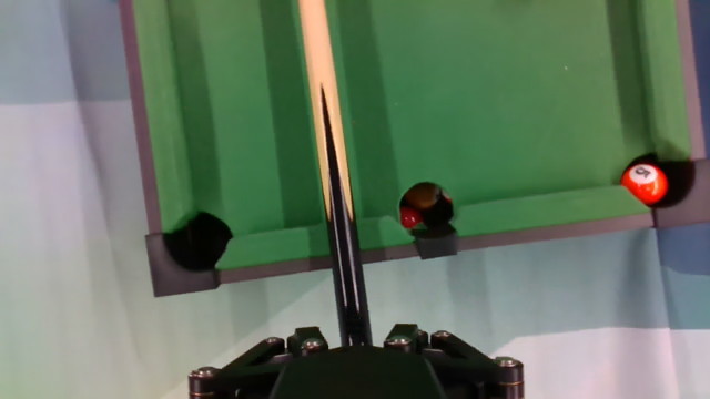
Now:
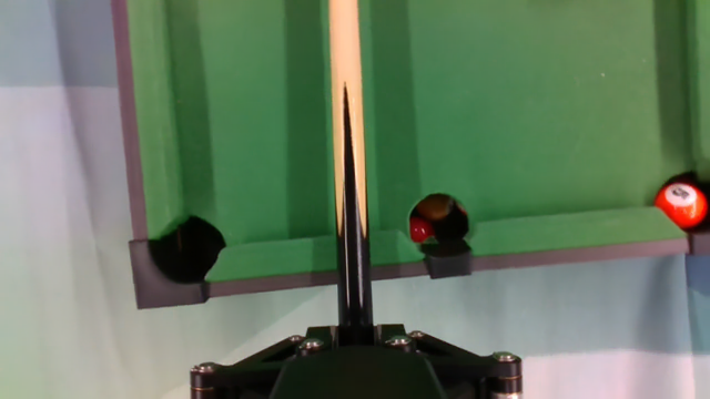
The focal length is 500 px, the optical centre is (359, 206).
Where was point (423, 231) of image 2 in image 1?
[413, 219]
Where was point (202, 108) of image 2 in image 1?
[206, 113]
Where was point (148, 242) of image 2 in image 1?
[162, 235]
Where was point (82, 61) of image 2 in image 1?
[94, 76]
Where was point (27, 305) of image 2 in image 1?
[49, 304]
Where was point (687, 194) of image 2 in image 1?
[648, 173]
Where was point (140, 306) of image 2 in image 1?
[157, 294]
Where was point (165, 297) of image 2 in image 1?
[180, 285]
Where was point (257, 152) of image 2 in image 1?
[258, 151]
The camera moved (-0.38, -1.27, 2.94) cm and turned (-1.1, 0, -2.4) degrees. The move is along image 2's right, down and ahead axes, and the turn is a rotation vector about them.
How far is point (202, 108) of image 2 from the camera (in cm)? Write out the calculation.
Match in image 1: (206, 113)
Lens distortion: small
Without the rotation = (206, 113) rotated by (1.1, 0, 2.4) degrees = (210, 97)
Parallax in y = 97 - 108 = -11 px
Pixels from centre = 97 - 206 = -109 px
Depth = (focal length · move down - pixels from centre · move ahead) / parallax = (500 · (-1.27) - (-109) · 2.94) / (-11) = (-635 - (-320.46)) / (-11) = -314.54 / (-11) = 28.6 cm
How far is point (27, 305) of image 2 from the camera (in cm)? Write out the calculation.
Match in image 1: (49, 304)
Lens distortion: small
Without the rotation = (49, 304) rotated by (1.1, 0, 2.4) degrees = (46, 281)
Parallax in y = 281 - 305 = -24 px
Pixels from centre = 281 - 206 = 75 px
Depth = (focal length · move down - pixels from centre · move ahead) / parallax = (500 · (-1.27) - 75 · 2.94) / (-24) = (-635 - 220.5) / (-24) = -855.5 / (-24) = 35.6 cm
